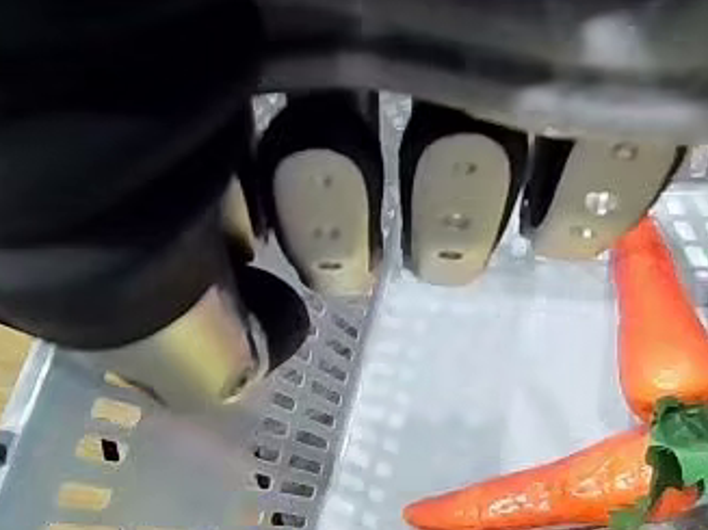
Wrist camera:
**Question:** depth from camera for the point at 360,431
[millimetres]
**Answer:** Estimated at 371 mm.

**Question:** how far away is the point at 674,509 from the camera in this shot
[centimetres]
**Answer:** 26.4 cm, roughly.

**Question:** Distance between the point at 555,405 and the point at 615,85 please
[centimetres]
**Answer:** It's about 29.9 cm.

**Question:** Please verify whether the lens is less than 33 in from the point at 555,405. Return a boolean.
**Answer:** True

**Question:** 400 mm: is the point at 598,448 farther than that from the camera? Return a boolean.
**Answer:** False

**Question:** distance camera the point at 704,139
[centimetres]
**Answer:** Approximately 6.4 cm.

